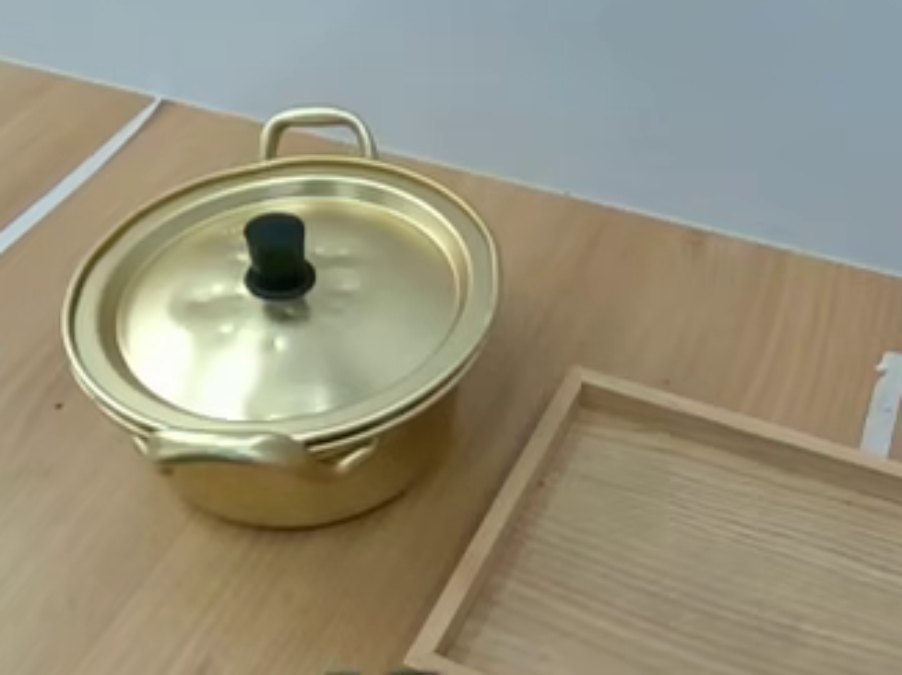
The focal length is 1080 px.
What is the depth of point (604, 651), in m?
0.383
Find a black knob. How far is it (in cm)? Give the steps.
Position in the image: (280, 275)
Endpoints: (277, 213), (281, 299)
Size in the image = sqrt((281 - 277)^2 + (299 - 213)^2) = 86 px
True size: about 3.2 cm
Distance from the camera = focal length * true size / size in the image = 1080 * 3.2 / 86 = 40.2 cm
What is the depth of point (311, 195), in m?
0.468
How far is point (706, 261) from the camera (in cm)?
54.8
